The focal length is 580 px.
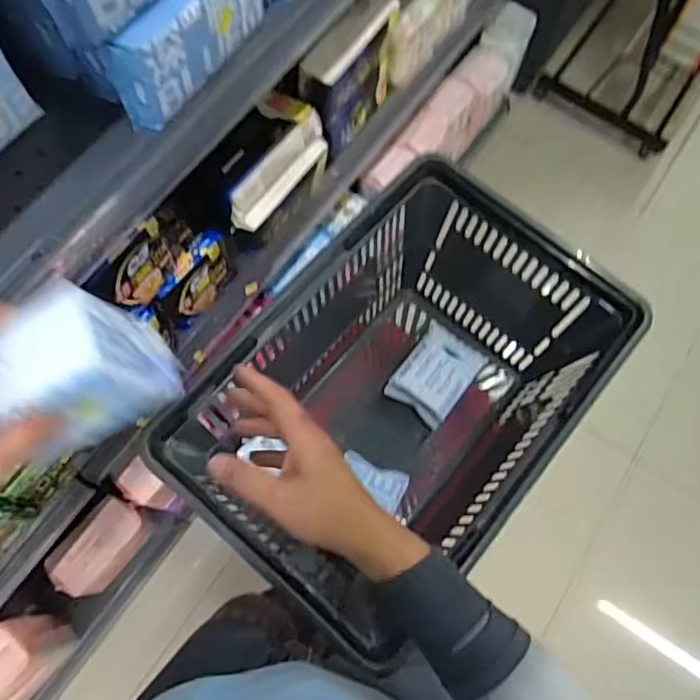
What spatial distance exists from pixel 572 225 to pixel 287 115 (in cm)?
113.8

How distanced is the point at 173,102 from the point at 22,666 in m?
0.788

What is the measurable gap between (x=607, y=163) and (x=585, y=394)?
1.111 metres

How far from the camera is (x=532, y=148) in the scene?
1.676m

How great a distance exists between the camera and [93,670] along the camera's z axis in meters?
1.130

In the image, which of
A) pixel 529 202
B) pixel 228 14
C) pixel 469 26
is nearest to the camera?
pixel 228 14

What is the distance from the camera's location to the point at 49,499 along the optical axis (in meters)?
0.707

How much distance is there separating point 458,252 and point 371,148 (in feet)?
0.954

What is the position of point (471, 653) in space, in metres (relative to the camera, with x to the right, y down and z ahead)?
(0.071, 0.178, 0.341)

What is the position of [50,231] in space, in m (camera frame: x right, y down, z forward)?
(-0.242, -0.095, 0.470)

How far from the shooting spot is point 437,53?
96.1 centimetres

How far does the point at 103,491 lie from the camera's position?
928 mm

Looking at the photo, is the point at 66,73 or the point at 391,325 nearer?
the point at 66,73

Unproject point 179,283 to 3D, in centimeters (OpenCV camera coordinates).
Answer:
(-20.8, -8.2, 71.1)

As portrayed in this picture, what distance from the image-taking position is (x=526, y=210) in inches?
69.06

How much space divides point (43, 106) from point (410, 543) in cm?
46.7

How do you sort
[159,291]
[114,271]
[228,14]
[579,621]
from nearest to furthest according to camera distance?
[228,14], [114,271], [159,291], [579,621]

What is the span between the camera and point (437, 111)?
1.090m

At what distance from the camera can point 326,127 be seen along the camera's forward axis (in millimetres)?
800

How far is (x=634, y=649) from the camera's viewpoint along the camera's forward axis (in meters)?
1.123

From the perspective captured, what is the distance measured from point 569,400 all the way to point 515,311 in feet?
0.624

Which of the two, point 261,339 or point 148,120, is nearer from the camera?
point 148,120

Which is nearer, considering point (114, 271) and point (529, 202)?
point (114, 271)
